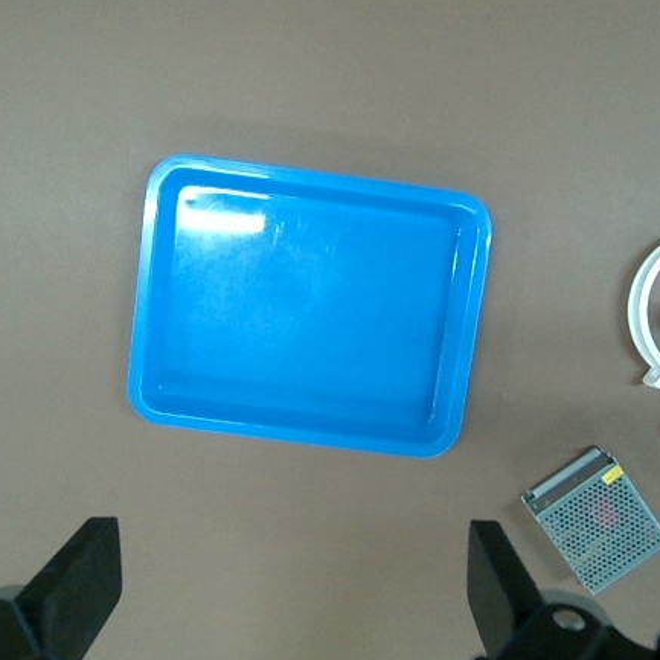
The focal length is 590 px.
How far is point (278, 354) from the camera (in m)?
0.609
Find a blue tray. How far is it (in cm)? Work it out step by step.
Position in the image: (311, 322)
Edges: (138, 285), (475, 329)
Size in pixels = √((475 - 138)² + (329 - 285)²) = 340 px
Physical size ≈ 33.2 cm
Distance = focal length × physical size / size in pixels = 590 × 33.2 / 340 = 57.6 cm
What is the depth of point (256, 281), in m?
0.599
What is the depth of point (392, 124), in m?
0.585
